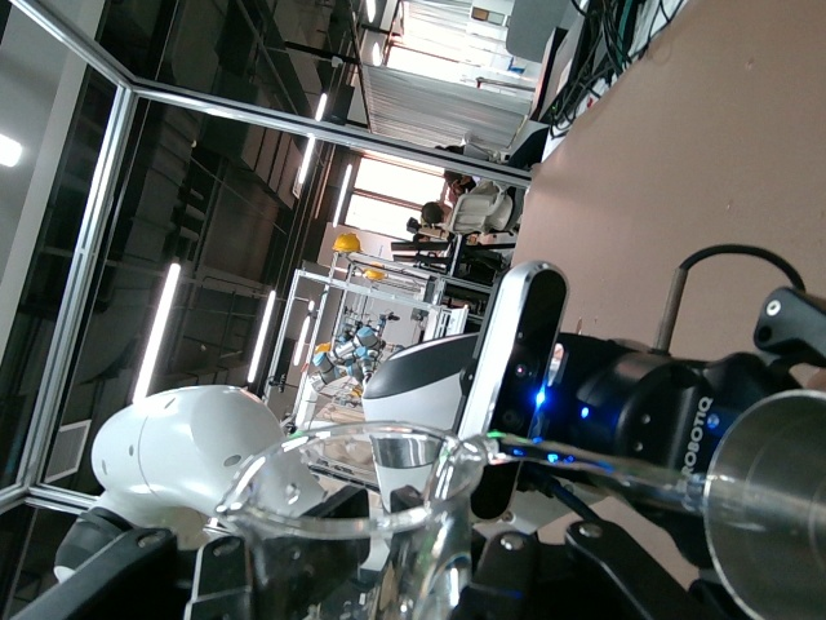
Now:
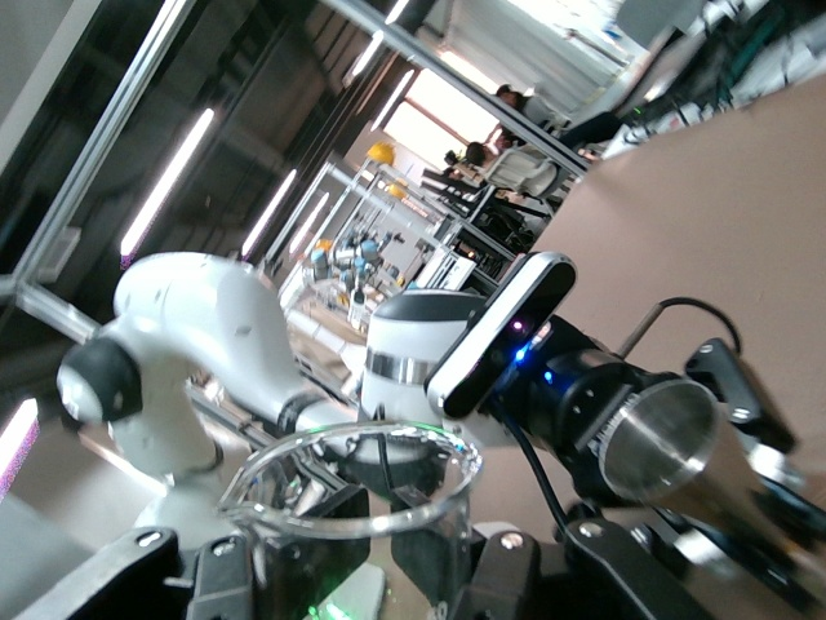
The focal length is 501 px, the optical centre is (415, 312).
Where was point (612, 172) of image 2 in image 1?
[553, 169]
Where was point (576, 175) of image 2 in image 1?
[526, 188]
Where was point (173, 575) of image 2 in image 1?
on the gripper
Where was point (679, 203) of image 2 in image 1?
[620, 164]
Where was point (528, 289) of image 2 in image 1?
moved
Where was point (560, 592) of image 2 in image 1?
on the gripper
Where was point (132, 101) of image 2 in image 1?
[87, 275]
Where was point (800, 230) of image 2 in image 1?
[740, 127]
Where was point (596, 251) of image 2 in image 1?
[565, 243]
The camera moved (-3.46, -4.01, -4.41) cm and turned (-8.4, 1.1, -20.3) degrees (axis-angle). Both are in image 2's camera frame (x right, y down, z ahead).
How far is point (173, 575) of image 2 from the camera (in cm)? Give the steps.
In image 1: it moves with the camera, so can't triangulate
Depth ≈ 10.1 cm
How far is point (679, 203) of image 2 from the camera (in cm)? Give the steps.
In image 1: (620, 164)
Lens distortion: small
Without the rotation = (620, 164) rotated by (8.4, -1.1, 20.3) degrees = (671, 167)
Shift in y = 167 - 203 = -36 px
Pixels from centre = 167 - 312 = -145 px
Depth = (focal length · move down - pixels from centre · move ahead) / shift = (501 · (-4.01) - (-145) · (-4.41)) / (-36) = (-2009.01 - 639.45) / (-36) = -2648.46 / (-36) = 73.6 cm
